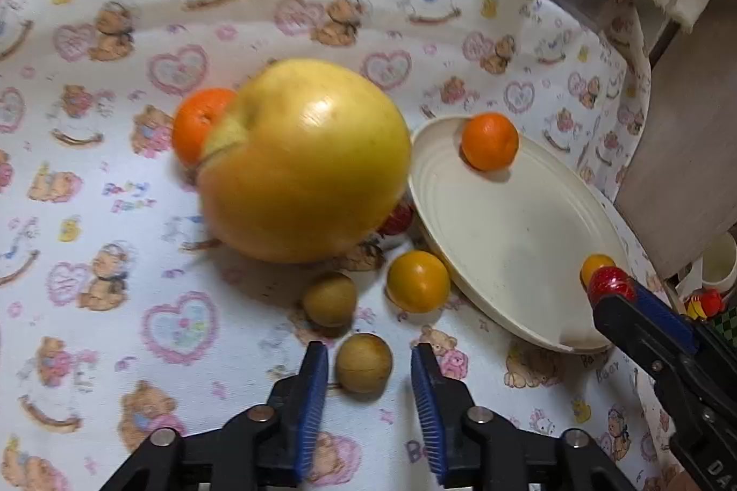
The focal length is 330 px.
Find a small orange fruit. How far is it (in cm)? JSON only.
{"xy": [491, 141], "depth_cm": 20.9}
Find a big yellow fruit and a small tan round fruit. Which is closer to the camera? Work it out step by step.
Big yellow fruit: pixel (306, 158), depth ≈ 9.6 cm
Small tan round fruit: pixel (363, 362), depth ≈ 12.1 cm
Depths: 9.6 < 12.1
Closer to the camera: big yellow fruit
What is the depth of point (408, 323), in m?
0.157
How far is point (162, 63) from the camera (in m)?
0.133
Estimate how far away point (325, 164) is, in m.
0.098
